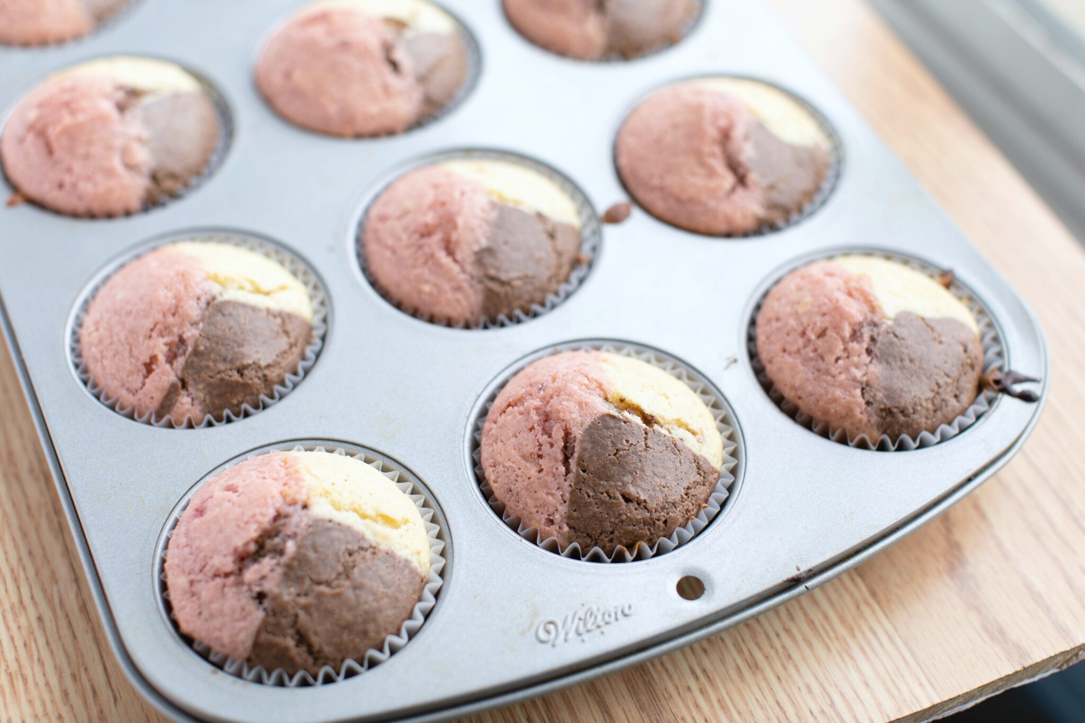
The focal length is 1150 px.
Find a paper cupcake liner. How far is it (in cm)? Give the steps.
Pixel: (349, 663)
Edge pixels: (176, 635), (438, 523)
Size in pixels = sqrt((438 - 176)^2 + (635 - 523)^2) = 285 px
True size ≈ 6.6 cm
Distance = focal length * true size / size in pixels = 1150 * 6.6 / 285 = 26.6 cm
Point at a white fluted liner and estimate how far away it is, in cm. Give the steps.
Pixel: (246, 410)
Edge pixels: (77, 375), (327, 295)
Size in pixels = sqrt((327 - 77)^2 + (375 - 295)^2) = 262 px
True size ≈ 7.2 cm
Distance = focal length * true size / size in pixels = 1150 * 7.2 / 262 = 31.6 cm
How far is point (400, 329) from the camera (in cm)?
31.0
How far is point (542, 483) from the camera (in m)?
0.279
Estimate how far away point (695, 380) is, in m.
0.305
